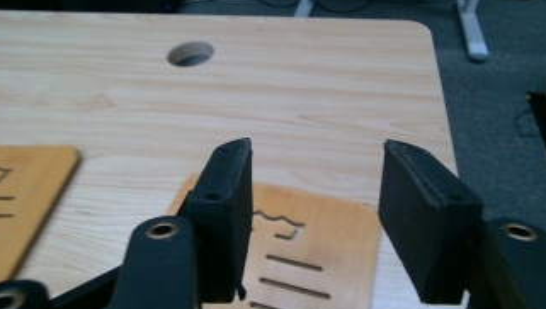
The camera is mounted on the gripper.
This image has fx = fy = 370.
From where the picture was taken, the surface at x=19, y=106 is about 357 millimeters away.
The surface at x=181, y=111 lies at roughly 332 millimeters from the camera.
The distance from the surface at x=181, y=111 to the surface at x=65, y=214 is 124 millimeters.
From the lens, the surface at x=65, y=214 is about 264 millimeters away.
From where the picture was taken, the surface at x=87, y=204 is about 269 millimeters away.
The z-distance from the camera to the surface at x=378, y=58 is 364 millimeters.
